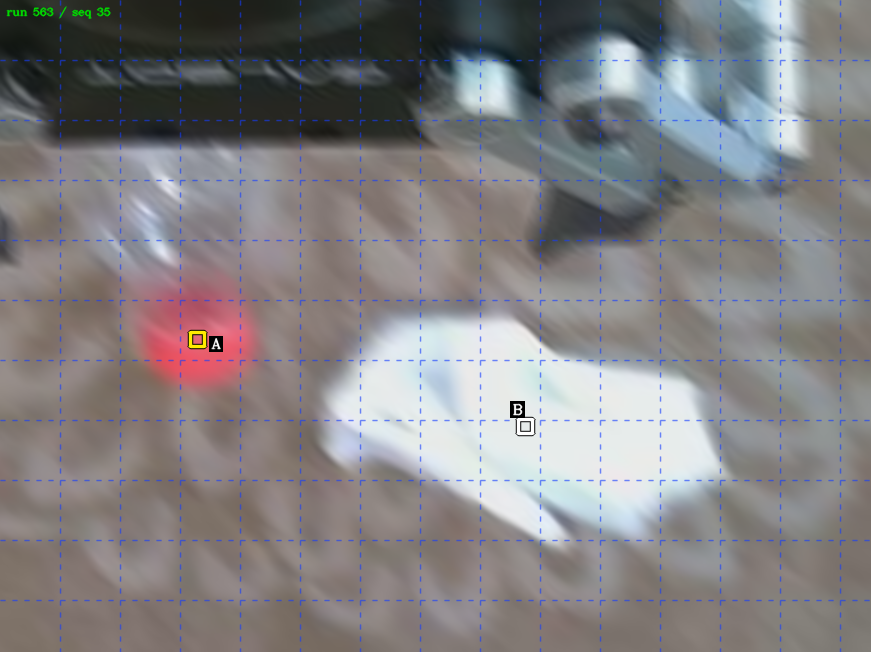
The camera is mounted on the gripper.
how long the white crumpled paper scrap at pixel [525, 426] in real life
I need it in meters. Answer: 0.125
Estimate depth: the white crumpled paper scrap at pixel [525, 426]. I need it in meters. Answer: 0.334
